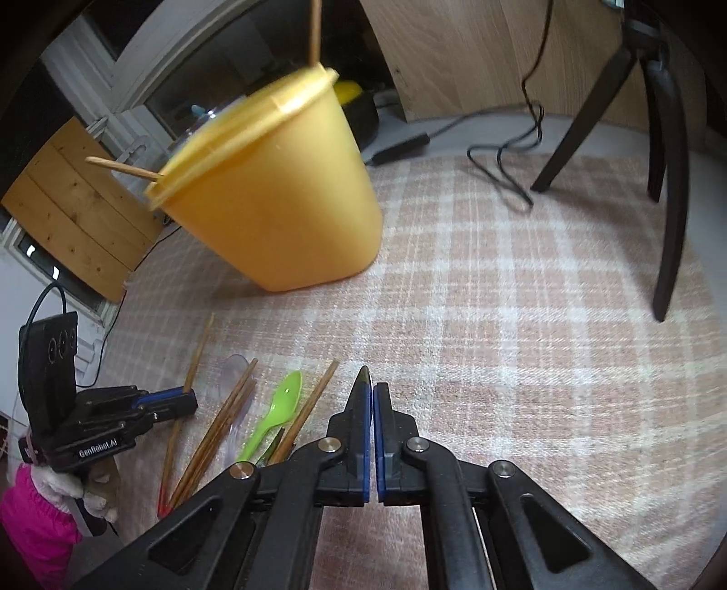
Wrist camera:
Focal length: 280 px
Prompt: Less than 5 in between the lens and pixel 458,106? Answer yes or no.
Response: No

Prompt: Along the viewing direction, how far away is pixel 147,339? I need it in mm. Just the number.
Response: 313

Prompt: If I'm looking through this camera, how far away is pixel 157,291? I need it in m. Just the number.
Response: 0.368

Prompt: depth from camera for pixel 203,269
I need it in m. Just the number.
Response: 0.324

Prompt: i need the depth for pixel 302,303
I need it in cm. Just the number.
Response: 22.4

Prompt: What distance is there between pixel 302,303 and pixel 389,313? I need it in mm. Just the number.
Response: 76

